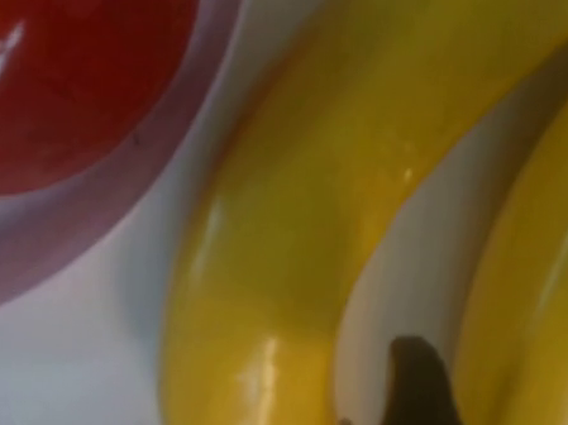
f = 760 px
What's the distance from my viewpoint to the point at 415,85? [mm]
149 millimetres
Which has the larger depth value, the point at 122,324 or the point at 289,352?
The point at 122,324
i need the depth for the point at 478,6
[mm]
146 millimetres
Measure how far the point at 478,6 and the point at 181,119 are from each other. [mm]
73 millimetres
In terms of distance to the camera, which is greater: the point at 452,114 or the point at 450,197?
The point at 450,197
